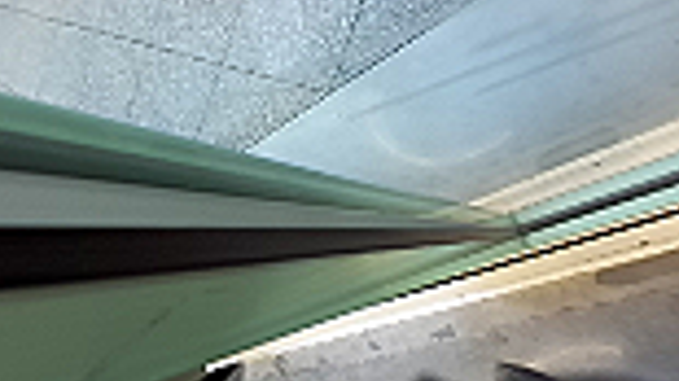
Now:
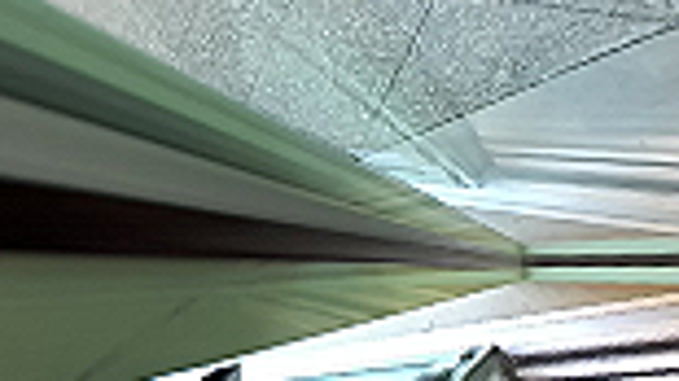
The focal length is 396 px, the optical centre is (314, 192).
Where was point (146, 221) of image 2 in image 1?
moved
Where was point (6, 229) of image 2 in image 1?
on the gripper
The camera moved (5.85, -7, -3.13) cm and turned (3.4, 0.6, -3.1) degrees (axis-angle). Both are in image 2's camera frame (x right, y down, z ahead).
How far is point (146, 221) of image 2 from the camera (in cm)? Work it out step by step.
Same point in image 1: it moved, so can't triangulate
Estimated depth ≈ 12.7 cm
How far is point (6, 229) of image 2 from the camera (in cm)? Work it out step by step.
Same point in image 1: it moves with the camera, so can't triangulate
Estimated depth ≈ 10.0 cm
